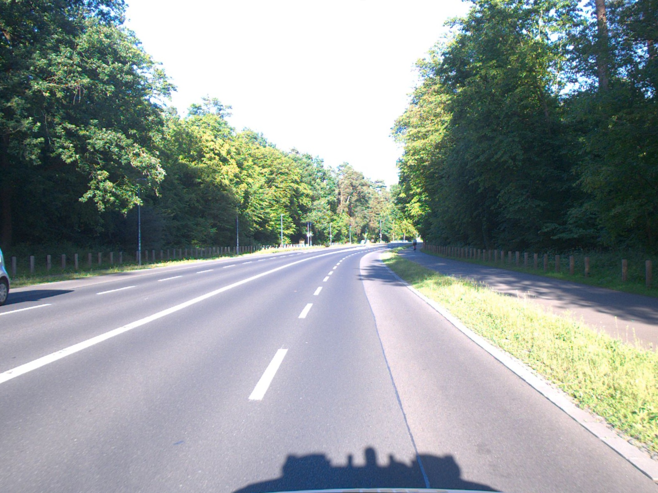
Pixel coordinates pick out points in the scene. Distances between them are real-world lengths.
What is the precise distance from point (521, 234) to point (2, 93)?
26709 mm

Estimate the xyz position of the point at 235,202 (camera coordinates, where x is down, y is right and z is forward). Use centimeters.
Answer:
(-472, -1065, 7587)

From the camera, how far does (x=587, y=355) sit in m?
7.95

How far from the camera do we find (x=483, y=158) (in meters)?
32.8

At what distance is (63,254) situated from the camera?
3383cm

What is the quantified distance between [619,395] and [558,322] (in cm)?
448

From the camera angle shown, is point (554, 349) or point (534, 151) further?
point (534, 151)

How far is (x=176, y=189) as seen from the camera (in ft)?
204

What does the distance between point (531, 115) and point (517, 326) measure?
26466 mm

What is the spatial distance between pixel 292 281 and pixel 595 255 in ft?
38.5

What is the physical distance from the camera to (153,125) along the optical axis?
35452 millimetres

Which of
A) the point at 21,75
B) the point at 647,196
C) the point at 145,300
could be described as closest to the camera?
the point at 145,300

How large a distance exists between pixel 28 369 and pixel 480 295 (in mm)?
11544

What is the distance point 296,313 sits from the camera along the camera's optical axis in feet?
45.3

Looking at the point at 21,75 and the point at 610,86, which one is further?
the point at 21,75

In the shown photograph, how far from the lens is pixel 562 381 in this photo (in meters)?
7.22

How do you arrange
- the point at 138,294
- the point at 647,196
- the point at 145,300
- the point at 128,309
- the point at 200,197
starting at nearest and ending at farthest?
1. the point at 128,309
2. the point at 145,300
3. the point at 138,294
4. the point at 647,196
5. the point at 200,197

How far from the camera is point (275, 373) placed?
24.9ft

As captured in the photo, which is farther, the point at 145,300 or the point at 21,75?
the point at 21,75

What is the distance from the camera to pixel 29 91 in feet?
91.1

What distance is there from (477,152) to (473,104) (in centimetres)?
277

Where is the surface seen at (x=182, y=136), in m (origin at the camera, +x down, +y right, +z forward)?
(-11.31, -15.72, 72.17)

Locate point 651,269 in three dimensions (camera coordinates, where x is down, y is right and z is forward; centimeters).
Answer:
(61, 897, 1807)
